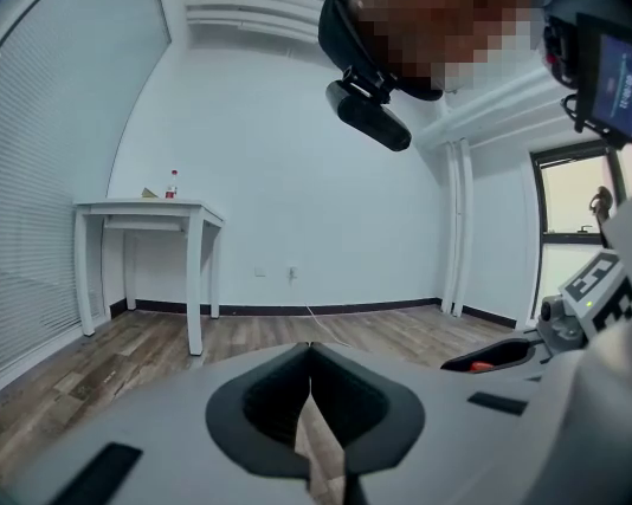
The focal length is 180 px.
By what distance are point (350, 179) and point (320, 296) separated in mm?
1086

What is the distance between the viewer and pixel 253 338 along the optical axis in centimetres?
100.2

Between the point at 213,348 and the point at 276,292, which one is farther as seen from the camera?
the point at 276,292

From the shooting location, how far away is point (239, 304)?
4.353 ft

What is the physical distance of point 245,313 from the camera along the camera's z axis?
1.335 metres

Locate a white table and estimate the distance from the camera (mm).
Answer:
[150,215], 673 mm

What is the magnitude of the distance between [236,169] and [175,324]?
48.26 inches

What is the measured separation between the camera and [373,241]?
1654 mm

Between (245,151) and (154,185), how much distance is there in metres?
0.766

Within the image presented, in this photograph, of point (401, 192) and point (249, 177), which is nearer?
point (249, 177)

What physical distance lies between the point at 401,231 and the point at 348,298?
2.892ft

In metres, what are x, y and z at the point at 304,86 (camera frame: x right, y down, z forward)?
(-0.092, -1.599, 1.357)

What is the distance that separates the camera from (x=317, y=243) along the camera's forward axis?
4.897ft

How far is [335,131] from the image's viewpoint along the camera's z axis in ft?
4.855

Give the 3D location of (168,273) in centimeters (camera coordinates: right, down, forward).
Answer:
(-113.1, 16.5, 112.9)

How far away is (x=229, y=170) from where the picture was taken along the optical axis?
1228 mm

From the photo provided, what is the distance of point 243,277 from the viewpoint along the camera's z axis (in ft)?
4.345
